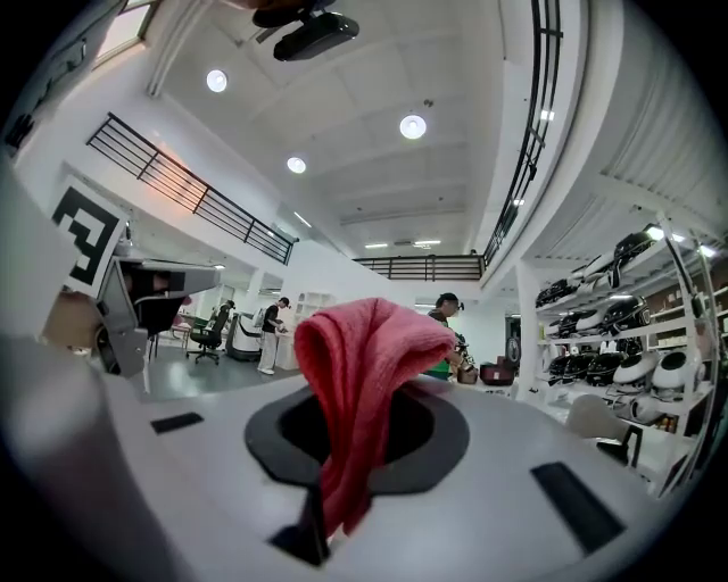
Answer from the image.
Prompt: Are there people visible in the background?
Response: Yes, there are.

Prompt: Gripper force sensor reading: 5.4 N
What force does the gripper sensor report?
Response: 5.4 N

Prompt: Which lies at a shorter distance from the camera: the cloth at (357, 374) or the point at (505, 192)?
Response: the cloth at (357, 374)

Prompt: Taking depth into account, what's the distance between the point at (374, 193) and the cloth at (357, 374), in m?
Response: approx. 6.23 meters

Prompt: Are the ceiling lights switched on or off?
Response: The ceiling lights are switched on.

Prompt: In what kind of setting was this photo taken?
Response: A large indoor workshop or laboratory

